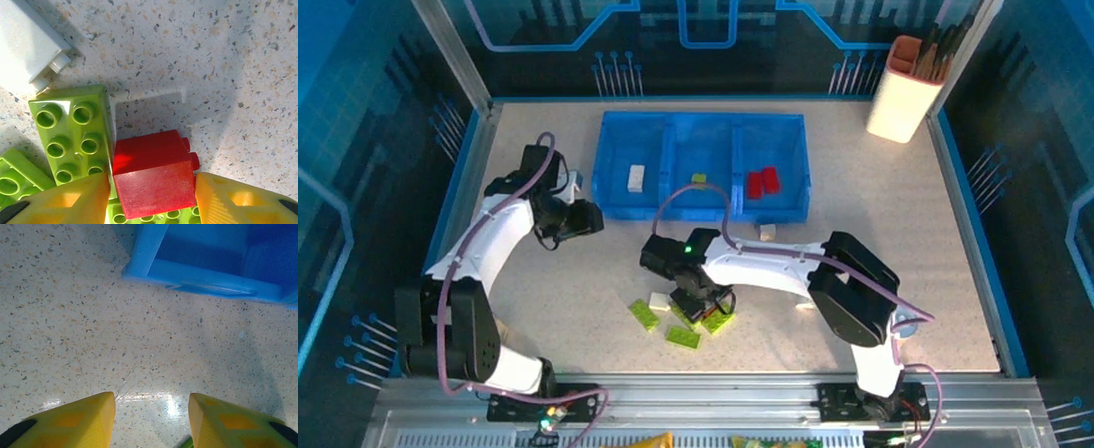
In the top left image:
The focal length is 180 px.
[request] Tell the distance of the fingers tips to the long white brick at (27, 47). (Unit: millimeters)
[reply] 83 mm
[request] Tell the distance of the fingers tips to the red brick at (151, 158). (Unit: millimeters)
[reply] 12 mm
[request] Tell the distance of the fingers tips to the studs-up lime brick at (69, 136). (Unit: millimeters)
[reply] 47 mm
